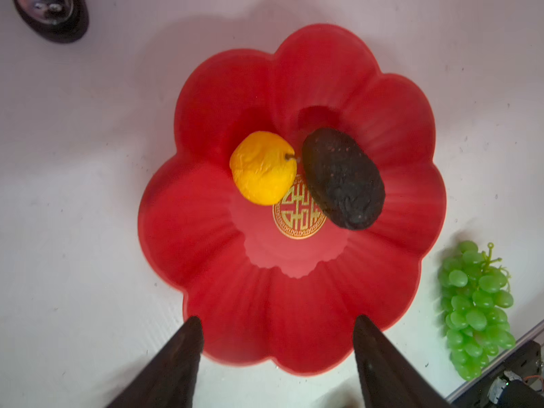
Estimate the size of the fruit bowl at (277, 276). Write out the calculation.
Real size ≈ 24.2 cm
Edge pixels: (236, 365), (355, 36)
Size in the image = √((355 − 236)² + (365 − 36)²) = 350 px
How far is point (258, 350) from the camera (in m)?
0.18
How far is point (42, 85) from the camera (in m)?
0.16
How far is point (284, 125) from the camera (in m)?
0.20
